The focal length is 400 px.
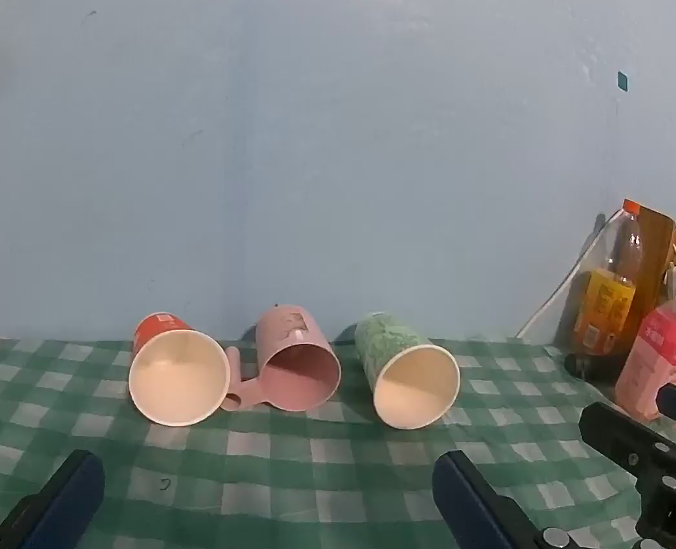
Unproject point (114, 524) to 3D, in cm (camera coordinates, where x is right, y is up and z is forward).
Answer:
(-14.4, -16.3, 19.3)

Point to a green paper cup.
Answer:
(404, 369)

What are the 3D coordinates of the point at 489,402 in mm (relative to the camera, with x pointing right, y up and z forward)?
(180, -139, 421)

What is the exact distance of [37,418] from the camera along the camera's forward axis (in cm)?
26.3

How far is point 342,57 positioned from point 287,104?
0.084 meters

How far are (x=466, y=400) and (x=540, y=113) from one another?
0.392m

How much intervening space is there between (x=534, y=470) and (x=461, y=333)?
254 mm

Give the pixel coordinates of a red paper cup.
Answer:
(176, 369)

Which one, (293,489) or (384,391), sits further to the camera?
(384,391)

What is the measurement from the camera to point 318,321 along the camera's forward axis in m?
0.486

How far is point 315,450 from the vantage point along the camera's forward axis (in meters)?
0.309

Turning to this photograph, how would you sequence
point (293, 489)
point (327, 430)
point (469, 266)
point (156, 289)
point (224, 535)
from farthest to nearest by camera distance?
point (469, 266) > point (156, 289) > point (327, 430) > point (293, 489) > point (224, 535)

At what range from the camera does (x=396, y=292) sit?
0.501m

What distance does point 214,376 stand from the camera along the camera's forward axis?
33.0 cm

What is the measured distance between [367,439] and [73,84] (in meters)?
0.468

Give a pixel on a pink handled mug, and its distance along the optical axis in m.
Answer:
(298, 363), 0.394 m

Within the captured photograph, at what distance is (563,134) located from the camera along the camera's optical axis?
48.7 centimetres

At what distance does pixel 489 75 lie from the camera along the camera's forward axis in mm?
435

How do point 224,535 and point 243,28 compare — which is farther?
point 243,28

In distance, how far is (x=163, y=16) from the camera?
0.326m
